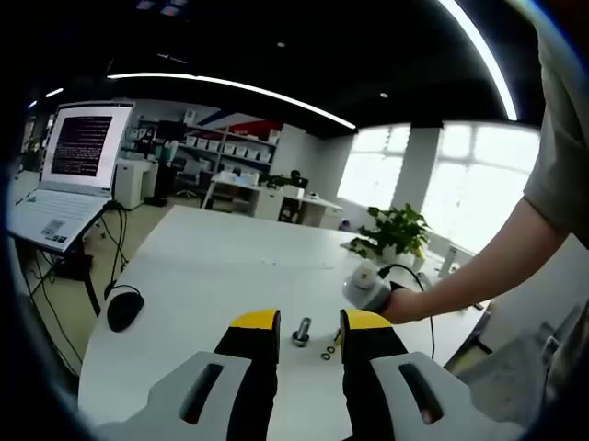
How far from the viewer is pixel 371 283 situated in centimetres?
29.0

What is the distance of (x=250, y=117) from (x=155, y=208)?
12.530ft

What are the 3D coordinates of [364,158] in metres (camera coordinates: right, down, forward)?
(1.295, -1.479, 4.070)

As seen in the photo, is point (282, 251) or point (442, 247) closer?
point (282, 251)

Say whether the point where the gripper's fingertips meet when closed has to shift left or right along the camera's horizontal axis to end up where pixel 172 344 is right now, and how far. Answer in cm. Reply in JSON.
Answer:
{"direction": "left", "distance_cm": 23.5}

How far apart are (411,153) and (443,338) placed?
3.155 meters

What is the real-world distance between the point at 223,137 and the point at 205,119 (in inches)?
34.07

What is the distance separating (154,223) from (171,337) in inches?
115.86

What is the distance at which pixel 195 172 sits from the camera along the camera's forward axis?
453.6 cm

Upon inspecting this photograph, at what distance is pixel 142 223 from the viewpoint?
7.014 feet

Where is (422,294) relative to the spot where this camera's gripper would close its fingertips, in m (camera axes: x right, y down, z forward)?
(0.195, 0.066, 0.143)

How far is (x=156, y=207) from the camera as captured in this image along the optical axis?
2.967 meters

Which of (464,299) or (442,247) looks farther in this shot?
(442,247)

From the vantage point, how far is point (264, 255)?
72.7 centimetres

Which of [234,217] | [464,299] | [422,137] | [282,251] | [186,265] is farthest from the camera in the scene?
[422,137]

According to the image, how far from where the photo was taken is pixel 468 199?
1.888 m

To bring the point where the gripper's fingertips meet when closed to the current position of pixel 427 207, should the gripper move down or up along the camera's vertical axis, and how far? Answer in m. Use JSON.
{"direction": "up", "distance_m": 0.306}

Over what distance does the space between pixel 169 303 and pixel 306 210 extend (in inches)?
145.62

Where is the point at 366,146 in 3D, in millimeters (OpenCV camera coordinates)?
(1366, -1788, 4079)

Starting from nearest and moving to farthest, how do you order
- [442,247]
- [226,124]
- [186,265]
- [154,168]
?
[186,265] < [442,247] < [154,168] < [226,124]

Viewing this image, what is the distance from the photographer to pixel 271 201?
123.66 inches

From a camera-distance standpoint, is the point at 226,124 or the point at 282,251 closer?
the point at 282,251

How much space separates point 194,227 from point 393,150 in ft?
12.010

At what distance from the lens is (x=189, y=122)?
426.4 centimetres

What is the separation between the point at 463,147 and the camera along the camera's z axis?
1.946 meters

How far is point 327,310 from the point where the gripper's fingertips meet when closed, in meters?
0.420

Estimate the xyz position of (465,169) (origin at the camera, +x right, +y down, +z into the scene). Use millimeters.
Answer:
(2174, -755, 1944)
